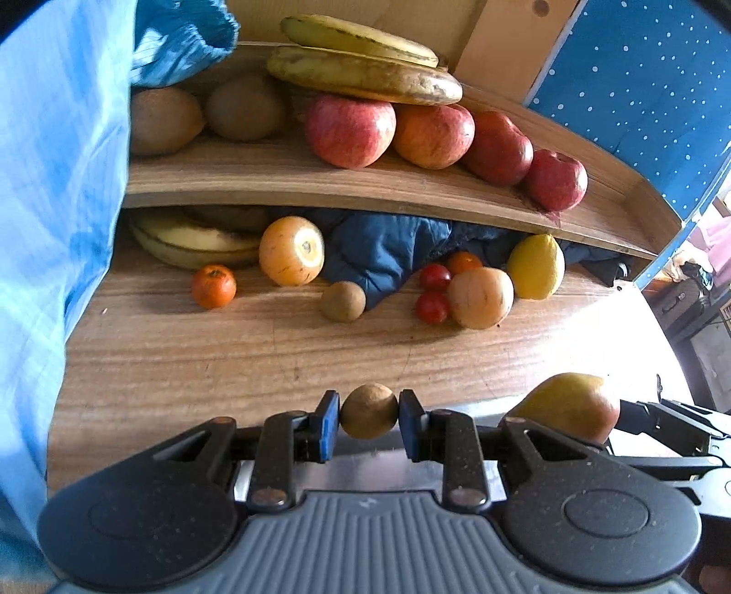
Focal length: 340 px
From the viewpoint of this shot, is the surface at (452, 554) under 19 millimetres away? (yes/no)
No
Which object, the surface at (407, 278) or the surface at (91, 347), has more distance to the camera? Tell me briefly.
That's the surface at (407, 278).
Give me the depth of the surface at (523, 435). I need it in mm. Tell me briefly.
It's roughly 84 millimetres from the lens.
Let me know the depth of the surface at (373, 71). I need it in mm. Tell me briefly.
Its depth is about 158 millimetres.
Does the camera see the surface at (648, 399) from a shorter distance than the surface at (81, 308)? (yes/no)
No
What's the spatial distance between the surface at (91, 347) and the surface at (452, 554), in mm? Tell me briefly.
My estimate is 226 millimetres.
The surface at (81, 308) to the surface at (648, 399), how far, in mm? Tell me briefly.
About 546 millimetres, straight-line.
